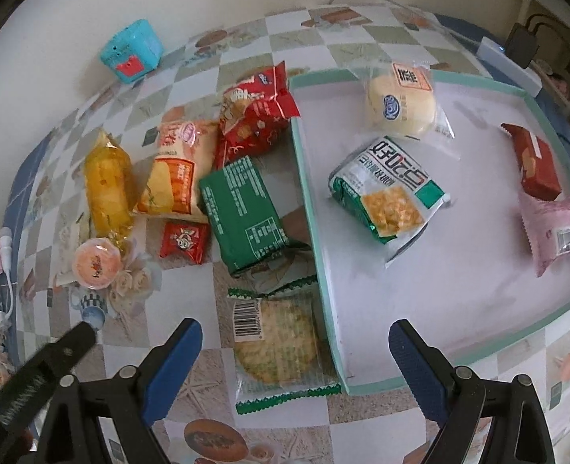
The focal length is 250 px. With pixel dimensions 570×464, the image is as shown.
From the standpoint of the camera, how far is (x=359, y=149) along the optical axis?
152 mm

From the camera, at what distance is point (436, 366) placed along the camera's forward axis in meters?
0.063

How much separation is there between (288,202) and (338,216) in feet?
0.122

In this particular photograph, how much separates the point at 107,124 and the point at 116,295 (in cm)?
25.7

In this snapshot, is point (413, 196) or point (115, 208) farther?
point (115, 208)

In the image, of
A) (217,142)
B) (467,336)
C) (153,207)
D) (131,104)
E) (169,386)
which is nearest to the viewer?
(169,386)

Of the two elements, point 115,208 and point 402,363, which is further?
point 115,208

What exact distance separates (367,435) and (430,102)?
227mm

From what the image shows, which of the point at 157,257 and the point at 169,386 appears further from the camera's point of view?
the point at 157,257

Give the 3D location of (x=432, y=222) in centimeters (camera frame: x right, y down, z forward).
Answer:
(10.2, -0.8, 14.8)

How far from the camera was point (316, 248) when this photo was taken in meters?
0.130

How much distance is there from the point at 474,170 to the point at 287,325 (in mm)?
189

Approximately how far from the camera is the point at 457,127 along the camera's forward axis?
0.169m

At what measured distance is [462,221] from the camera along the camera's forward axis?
0.144 m

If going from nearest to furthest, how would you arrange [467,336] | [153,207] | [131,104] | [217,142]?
[467,336] → [153,207] → [217,142] → [131,104]

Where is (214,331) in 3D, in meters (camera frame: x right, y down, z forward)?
(-0.049, 0.067, 0.153)

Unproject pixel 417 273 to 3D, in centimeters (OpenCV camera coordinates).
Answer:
(8.5, 2.6, 14.0)

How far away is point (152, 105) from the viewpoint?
0.249 metres

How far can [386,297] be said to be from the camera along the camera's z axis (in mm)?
140

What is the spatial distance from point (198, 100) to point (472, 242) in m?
0.288

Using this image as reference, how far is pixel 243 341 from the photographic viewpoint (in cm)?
12.9

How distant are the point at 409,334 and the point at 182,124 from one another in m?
0.201

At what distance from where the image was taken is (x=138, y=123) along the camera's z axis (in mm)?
242
